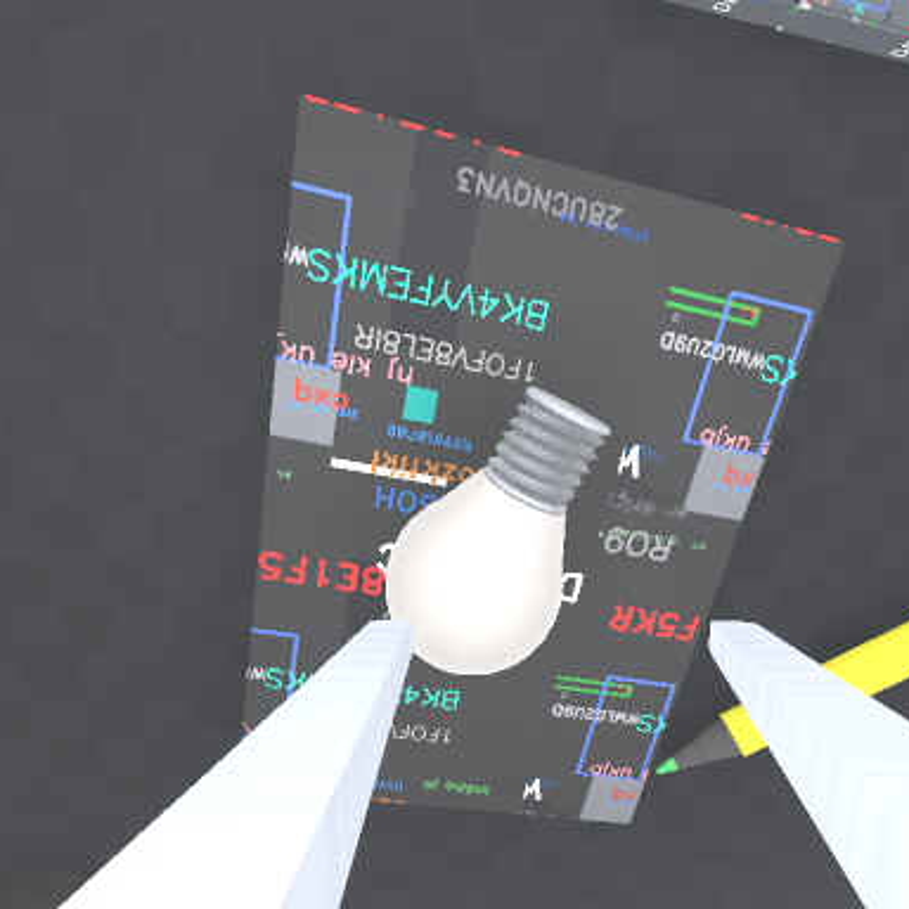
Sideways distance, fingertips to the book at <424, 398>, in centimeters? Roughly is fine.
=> left: 4cm
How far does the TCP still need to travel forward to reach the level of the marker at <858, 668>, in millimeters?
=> 102mm
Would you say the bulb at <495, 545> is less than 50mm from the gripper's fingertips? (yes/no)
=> yes
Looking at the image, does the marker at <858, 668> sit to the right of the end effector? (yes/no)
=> yes
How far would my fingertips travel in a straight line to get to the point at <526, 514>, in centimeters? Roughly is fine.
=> 4cm
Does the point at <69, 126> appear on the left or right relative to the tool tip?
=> left
